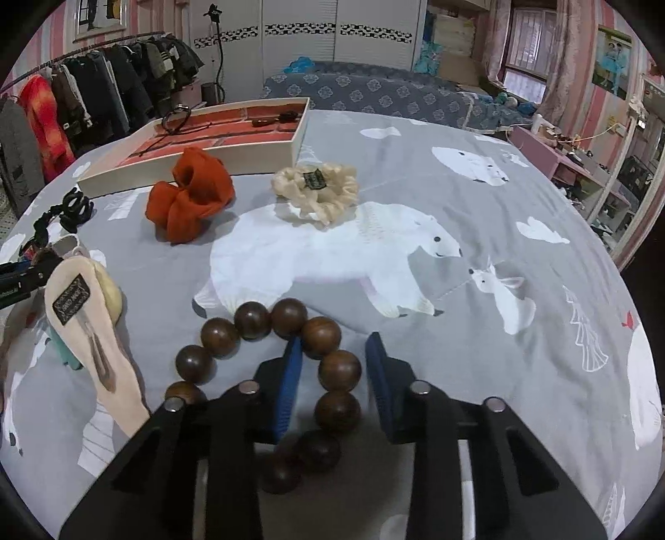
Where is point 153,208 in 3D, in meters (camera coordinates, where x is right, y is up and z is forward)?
(-0.137, 0.049, 0.157)

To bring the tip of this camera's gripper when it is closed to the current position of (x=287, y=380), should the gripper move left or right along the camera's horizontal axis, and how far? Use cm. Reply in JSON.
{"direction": "left", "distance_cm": 1.8}

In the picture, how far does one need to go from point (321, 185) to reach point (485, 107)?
5.738ft

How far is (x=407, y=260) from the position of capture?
0.541 feet

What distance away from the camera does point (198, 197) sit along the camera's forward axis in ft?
0.507

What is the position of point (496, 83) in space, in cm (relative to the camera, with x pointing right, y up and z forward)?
(201.8, 234.3, 200.8)

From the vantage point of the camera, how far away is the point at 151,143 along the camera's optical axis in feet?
1.132

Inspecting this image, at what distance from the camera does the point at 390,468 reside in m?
0.085

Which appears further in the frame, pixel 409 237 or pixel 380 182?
pixel 380 182

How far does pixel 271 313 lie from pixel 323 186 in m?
0.123

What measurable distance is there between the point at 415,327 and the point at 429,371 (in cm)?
2.6

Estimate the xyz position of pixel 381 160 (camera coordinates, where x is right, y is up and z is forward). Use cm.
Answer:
(5.4, 12.4, 26.2)

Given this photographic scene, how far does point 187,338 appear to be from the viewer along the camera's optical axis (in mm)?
125

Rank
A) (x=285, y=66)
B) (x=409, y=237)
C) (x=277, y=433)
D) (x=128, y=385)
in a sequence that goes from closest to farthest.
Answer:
1. (x=277, y=433)
2. (x=128, y=385)
3. (x=409, y=237)
4. (x=285, y=66)

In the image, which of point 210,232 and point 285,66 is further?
point 285,66

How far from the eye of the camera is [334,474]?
0.275ft

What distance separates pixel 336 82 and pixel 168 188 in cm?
144.3

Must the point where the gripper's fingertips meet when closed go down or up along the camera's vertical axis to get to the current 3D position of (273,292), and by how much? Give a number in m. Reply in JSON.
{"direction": "up", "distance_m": 0.025}

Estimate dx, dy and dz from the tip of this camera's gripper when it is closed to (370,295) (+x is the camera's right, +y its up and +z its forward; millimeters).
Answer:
(21, 23, 18)

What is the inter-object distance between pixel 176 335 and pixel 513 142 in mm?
2003

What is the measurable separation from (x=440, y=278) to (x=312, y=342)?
3.66 inches

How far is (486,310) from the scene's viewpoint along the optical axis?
14.0 cm

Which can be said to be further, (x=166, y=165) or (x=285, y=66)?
(x=285, y=66)

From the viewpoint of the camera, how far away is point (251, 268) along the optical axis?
159 millimetres

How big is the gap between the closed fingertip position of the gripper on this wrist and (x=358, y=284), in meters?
0.040

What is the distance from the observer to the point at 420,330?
0.432 feet

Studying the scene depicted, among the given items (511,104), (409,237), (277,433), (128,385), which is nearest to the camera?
(277,433)
